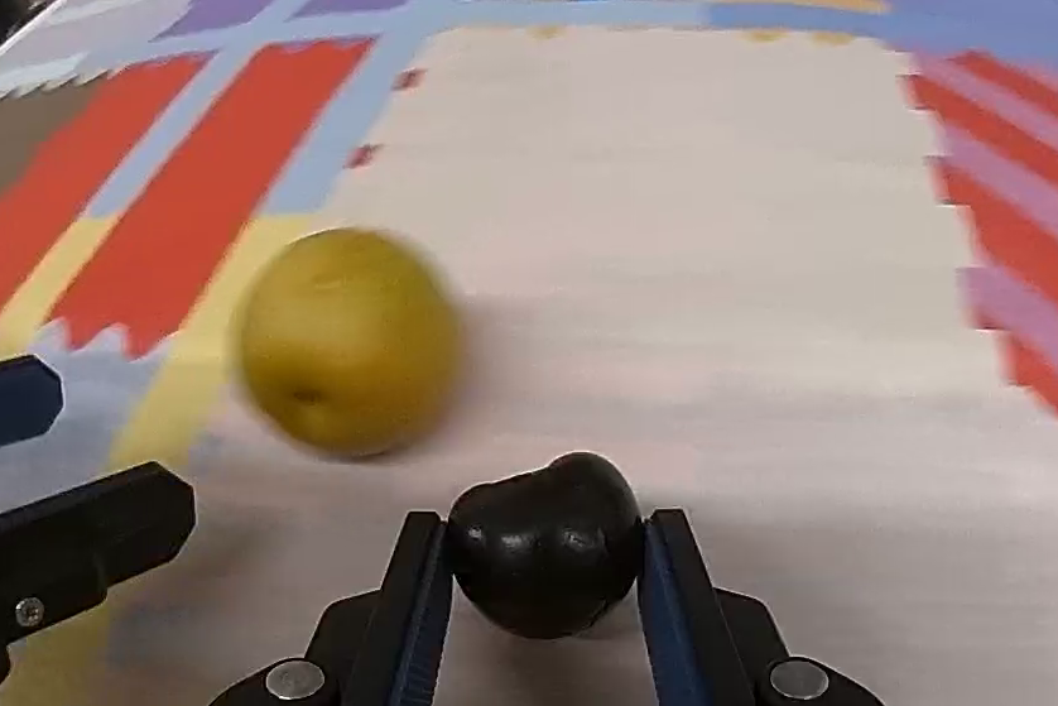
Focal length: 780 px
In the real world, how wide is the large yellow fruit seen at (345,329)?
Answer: 4.6cm.
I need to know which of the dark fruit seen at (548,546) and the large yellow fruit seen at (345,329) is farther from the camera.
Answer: The large yellow fruit.
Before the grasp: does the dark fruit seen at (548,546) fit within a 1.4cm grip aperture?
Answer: No.
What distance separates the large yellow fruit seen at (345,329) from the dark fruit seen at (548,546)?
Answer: 5.9cm.
